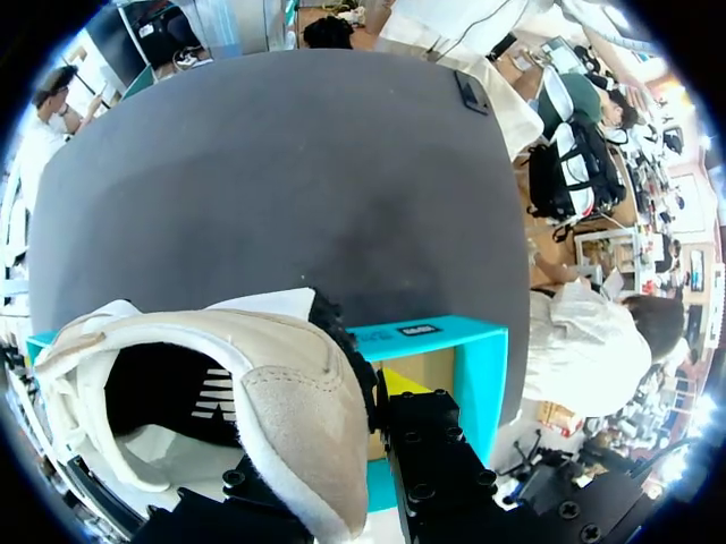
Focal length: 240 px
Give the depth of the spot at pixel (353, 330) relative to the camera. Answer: About 0.365 m
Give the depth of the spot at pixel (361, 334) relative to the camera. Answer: About 0.332 m
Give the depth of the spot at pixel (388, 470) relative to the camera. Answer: About 0.347 m
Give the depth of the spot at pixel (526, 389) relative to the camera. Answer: About 0.664 m
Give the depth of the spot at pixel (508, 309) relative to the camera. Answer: About 0.449 m
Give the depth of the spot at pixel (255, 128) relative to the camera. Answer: About 0.352 m
